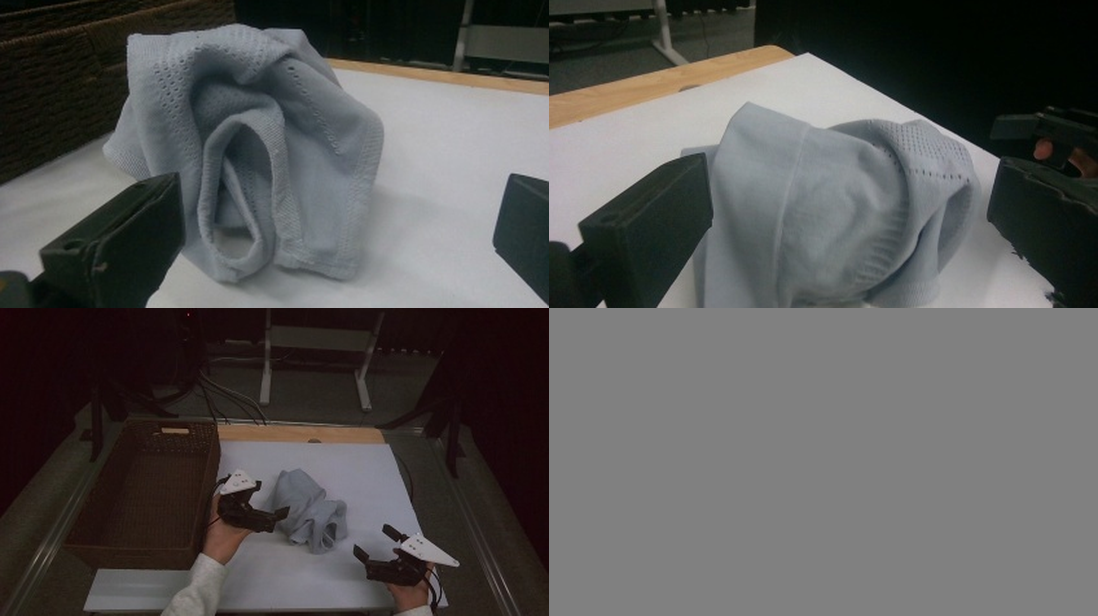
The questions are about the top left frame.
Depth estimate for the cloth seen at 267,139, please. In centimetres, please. 16 cm.
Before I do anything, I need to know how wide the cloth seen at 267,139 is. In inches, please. 6 in.
